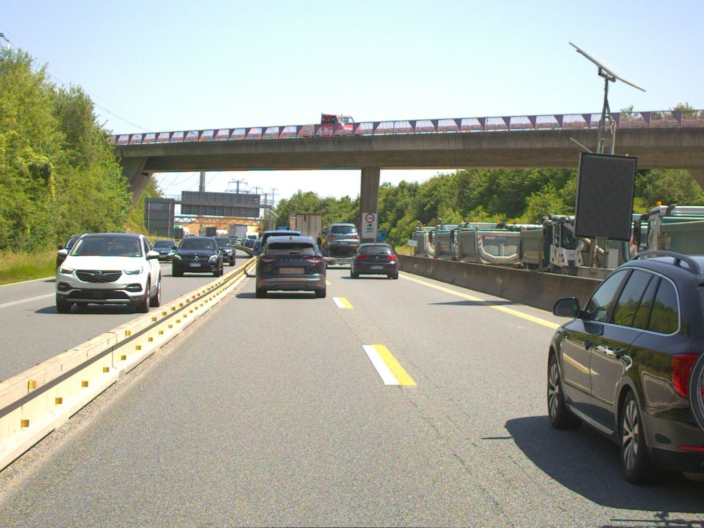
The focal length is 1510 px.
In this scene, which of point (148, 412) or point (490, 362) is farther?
point (490, 362)

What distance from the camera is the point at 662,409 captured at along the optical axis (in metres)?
8.00

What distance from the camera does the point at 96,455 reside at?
34.4 feet

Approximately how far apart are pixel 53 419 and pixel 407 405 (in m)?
3.69

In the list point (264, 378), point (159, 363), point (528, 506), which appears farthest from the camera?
point (159, 363)

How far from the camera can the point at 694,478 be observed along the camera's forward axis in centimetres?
842

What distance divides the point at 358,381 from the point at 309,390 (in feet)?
3.87

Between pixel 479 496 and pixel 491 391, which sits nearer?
pixel 479 496

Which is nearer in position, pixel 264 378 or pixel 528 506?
pixel 528 506

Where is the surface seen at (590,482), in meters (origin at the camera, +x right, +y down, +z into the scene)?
(1.54, 1.40, 9.76)

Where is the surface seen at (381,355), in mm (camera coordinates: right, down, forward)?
(393, 1198, 19936)

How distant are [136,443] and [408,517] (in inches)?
140

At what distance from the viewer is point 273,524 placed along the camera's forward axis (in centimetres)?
809

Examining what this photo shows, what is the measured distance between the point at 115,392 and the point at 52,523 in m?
6.51

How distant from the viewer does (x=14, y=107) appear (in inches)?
2831

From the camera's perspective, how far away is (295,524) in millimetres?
8071

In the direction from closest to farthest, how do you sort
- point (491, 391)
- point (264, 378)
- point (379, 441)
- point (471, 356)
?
point (379, 441) < point (491, 391) < point (264, 378) < point (471, 356)

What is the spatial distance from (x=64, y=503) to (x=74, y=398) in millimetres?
3869

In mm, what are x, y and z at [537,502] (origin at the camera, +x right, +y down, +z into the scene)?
(1089, 1388, 8871)

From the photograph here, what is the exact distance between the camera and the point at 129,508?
8499mm

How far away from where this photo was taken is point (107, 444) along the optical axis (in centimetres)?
1107

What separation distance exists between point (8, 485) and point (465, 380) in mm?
8044

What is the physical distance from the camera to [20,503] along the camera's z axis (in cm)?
858
